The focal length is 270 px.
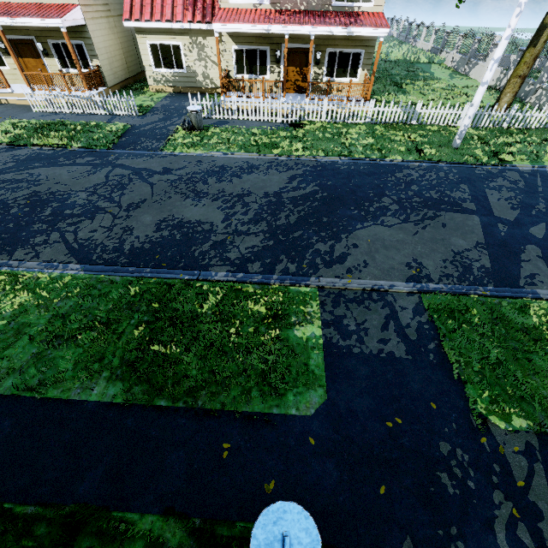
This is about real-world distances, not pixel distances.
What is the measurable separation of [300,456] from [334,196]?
7.45 metres

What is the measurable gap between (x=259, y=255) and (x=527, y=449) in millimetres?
5810

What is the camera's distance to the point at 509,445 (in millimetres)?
3934

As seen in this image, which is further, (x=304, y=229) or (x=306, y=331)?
(x=304, y=229)

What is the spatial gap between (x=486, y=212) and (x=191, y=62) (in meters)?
17.1

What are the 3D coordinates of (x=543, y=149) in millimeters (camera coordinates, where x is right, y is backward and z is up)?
(11993, -12203, 5549)

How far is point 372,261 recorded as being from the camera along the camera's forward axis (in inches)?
269

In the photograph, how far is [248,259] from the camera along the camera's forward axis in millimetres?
6816

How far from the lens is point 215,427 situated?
403cm

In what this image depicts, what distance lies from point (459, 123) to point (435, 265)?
11.2 metres

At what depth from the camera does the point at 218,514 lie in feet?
11.0

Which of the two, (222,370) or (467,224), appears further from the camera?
(467,224)

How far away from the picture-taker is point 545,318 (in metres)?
5.68

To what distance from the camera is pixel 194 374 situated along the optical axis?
15.1ft

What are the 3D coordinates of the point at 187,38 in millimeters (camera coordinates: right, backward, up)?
(-4775, -15203, 13041)

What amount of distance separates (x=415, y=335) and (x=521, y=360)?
5.93 ft

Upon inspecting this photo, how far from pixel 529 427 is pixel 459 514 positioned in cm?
182

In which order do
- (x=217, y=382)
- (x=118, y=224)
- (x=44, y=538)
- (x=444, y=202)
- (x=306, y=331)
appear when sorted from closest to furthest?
(x=44, y=538), (x=217, y=382), (x=306, y=331), (x=118, y=224), (x=444, y=202)

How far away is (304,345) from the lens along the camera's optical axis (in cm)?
506

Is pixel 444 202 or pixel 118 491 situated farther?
pixel 444 202

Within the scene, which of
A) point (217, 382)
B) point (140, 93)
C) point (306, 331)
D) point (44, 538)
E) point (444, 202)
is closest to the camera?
point (44, 538)

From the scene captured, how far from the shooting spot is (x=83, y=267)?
6539 millimetres

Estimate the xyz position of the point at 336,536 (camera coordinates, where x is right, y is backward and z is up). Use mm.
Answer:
(743, -3236, -3100)
